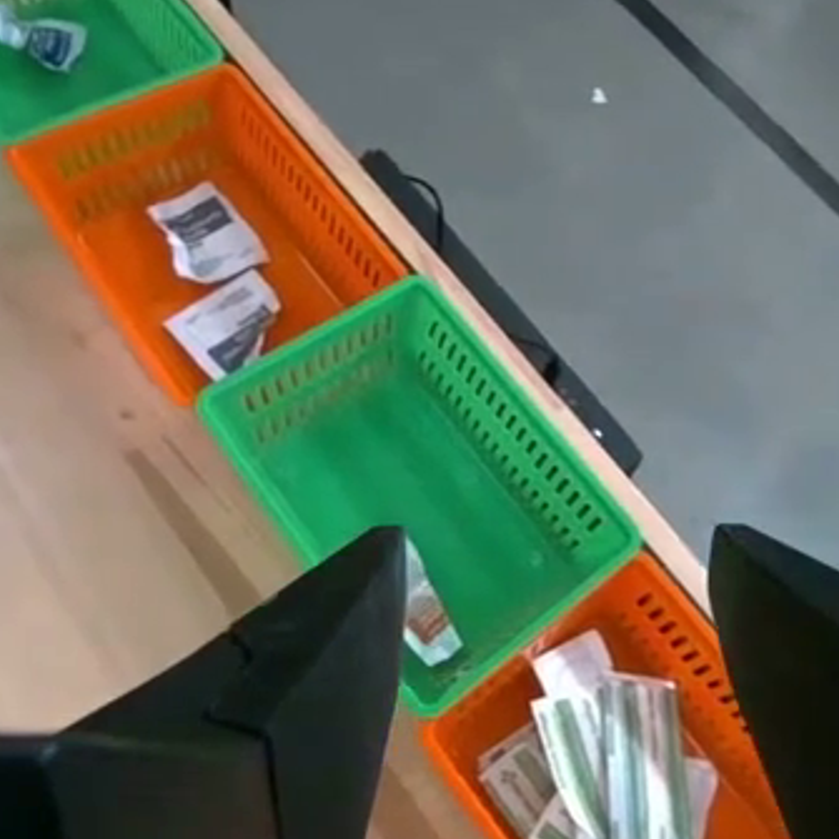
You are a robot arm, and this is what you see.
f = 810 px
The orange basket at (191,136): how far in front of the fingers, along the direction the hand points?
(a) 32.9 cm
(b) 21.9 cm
a
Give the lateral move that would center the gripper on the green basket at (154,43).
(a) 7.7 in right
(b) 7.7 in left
b
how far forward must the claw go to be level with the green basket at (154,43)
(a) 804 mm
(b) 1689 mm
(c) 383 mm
c
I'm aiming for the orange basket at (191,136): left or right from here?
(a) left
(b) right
a
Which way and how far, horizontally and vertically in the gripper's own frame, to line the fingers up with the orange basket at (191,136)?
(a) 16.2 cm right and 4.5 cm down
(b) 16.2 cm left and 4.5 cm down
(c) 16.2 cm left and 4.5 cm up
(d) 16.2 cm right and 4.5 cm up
c
